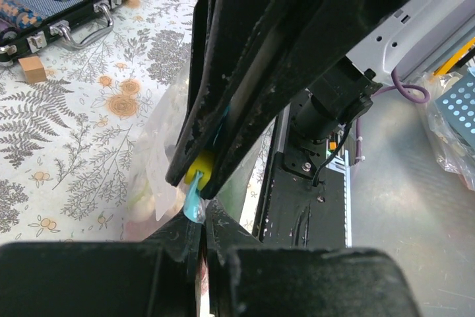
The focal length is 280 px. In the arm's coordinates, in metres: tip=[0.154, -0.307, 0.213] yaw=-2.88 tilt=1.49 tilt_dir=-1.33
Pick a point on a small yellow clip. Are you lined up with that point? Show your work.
Small yellow clip: pixel (202, 165)
Where the gripper would land, going straight down: (204, 197)
Error right in the picture ≈ -0.012 m
Error up in the picture ≈ -0.015 m (measured in the arm's xy plane; from this camera angle, the point appears above the landing spot)
Picture right, in the arm's axes = (cos(yaw), sin(yaw)) = (cos(-2.88), sin(-2.88)) = (-0.966, -0.259)
Picture up, in the arm's axes = (-sin(yaw), cos(yaw)) = (0.259, -0.966)
Move = error right * picture right + error up * picture up = -0.012 * (-0.966, -0.259) + (-0.015) * (0.259, -0.966) = (0.008, 0.018) m
New position = tip + move = (0.154, -0.307) + (0.008, 0.018) = (0.162, -0.289) m
Length of the move = sqrt(0.008^2 + 0.018^2) = 0.01970 m
Lined up (within 0.02 m)? 0.01970 < 0.02, so yes
